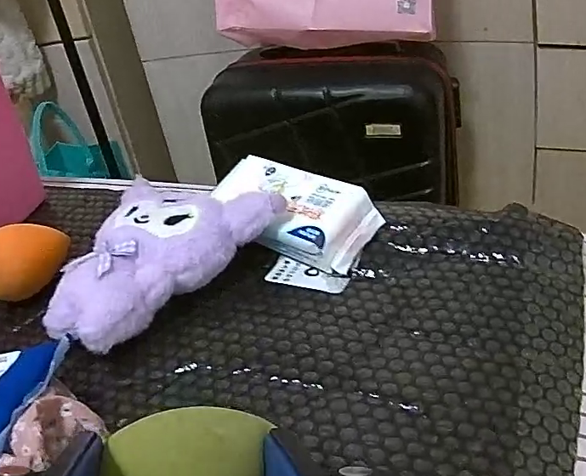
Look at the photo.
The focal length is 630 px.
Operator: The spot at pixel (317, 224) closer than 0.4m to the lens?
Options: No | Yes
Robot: Yes
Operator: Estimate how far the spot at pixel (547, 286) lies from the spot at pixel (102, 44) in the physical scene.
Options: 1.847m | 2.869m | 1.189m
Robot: 1.189m
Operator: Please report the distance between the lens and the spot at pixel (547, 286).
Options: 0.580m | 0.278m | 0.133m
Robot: 0.278m
